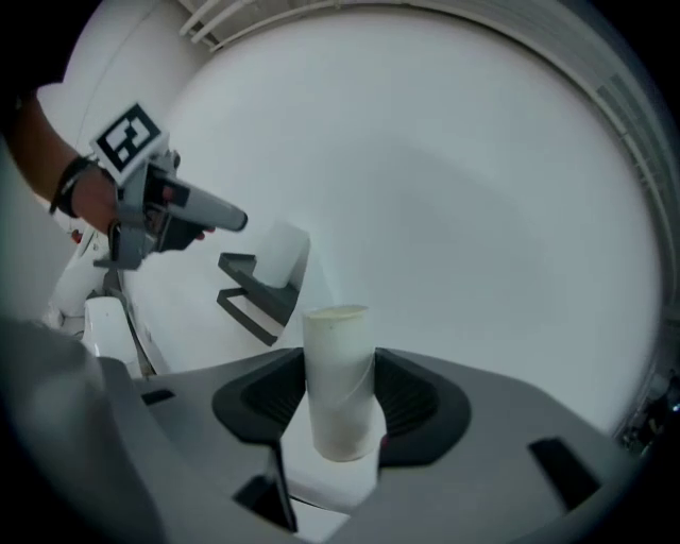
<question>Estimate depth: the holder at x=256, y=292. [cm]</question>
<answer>Its depth is about 20.9 cm.</answer>
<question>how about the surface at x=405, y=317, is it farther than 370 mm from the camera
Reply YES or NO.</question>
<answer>NO</answer>
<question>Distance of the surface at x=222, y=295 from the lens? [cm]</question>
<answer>23.8 cm from the camera.</answer>
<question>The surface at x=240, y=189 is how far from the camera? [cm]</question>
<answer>The depth is 31.6 cm.</answer>
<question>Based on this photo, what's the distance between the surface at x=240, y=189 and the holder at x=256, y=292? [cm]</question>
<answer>Straight line: 26.9 cm.</answer>
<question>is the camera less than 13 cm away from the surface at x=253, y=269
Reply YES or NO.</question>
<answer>NO</answer>
